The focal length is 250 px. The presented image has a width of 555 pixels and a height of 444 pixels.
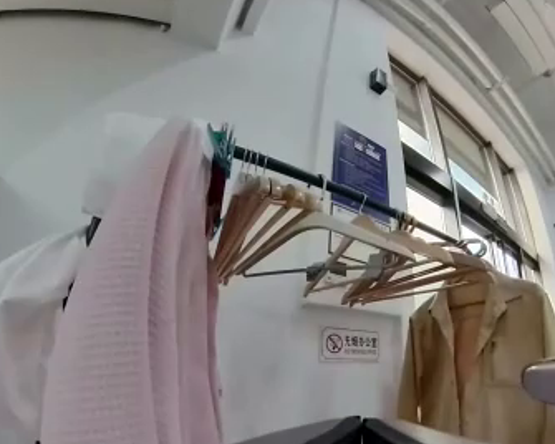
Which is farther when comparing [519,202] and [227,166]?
[519,202]

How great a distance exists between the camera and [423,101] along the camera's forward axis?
281.2 cm

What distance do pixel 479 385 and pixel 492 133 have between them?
4.310 m

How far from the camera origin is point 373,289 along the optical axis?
2.063 feet

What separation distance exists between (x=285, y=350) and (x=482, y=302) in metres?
0.625

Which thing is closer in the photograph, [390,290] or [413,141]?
[390,290]

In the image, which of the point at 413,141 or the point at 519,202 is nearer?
the point at 413,141

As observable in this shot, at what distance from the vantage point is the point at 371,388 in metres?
0.704

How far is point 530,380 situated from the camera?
8.1cm

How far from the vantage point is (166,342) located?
5.78 inches

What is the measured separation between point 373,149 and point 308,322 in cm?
89.5

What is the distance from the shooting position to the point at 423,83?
3.006 m

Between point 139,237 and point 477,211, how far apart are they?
267.9 cm

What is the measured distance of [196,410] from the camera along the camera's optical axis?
23.0 centimetres

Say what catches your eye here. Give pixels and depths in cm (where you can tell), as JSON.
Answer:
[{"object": "tan jacket", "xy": [484, 363], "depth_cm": 44.0}, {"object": "white garment", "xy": [17, 323]}, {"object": "coat rack", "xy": [310, 181]}, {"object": "blue notice", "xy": [365, 171], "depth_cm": 110.5}, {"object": "pink garment", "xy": [135, 347], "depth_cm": 12.8}, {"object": "small no-smoking sign", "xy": [352, 347], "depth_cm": 75.7}]

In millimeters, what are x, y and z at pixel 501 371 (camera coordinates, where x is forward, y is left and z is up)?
(397, -571, -370)

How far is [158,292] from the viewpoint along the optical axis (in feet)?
0.517

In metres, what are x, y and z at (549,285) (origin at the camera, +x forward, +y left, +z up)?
(2.122, -3.751, -0.645)
